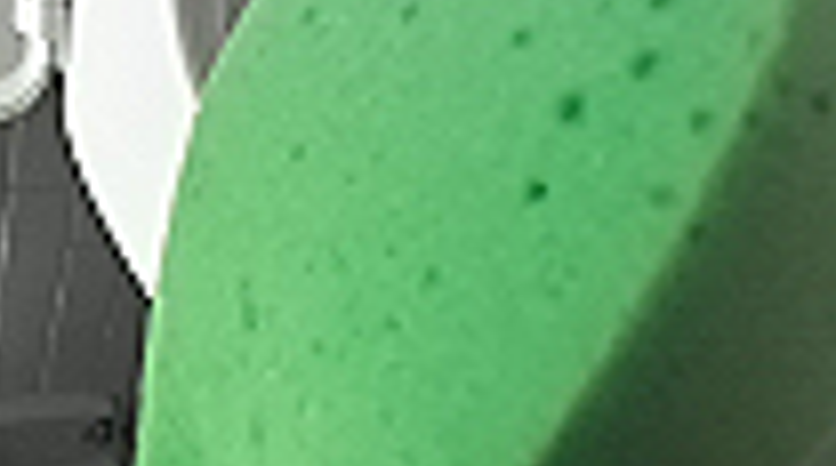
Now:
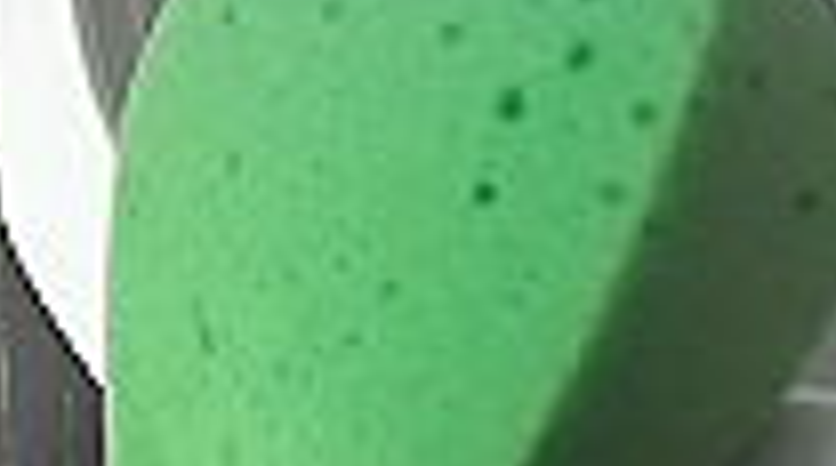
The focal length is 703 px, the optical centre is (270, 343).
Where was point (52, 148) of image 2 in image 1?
[127, 62]
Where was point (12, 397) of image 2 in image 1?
[6, 286]
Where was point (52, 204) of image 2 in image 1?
[116, 112]
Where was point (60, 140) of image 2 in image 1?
[136, 57]
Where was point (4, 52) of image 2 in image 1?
out of view
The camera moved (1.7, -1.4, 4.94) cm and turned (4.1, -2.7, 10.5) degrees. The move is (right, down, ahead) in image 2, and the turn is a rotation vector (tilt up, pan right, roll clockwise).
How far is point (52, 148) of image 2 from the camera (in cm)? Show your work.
Same point in image 1: (127, 62)
Lens distortion: small
Corrected for the turn = (127, 62) rotated by (-4.1, 2.7, -10.5) degrees = (122, 147)
Disparity in x = 122 − 52 = 70 px
Pixels from centre = 122 − 270 = -148 px
Depth = (focal length × move right − pixels from centre × move ahead) ÷ disparity = (703 × 1.7 − (-148) × 4.94) ÷ 70 = (1195.1 − (-731.12)) ÷ 70 = 1926.22 ÷ 70 = 27.5 cm
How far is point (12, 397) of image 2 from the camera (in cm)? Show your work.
Same point in image 1: (6, 286)
Lens distortion: small
Corrected for the turn = (6, 286) rotated by (-4.1, 2.7, -10.5) degrees = (42, 382)
Disparity in x = 42 − 12 = 30 px
Pixels from centre = 42 − 270 = -228 px
Depth = (focal length × move right − pixels from centre × move ahead) ÷ disparity = (703 × 1.7 − (-228) × 4.94) ÷ 30 = (1195.1 − (-1126.32)) ÷ 30 = 2321.42 ÷ 30 = 77.4 cm
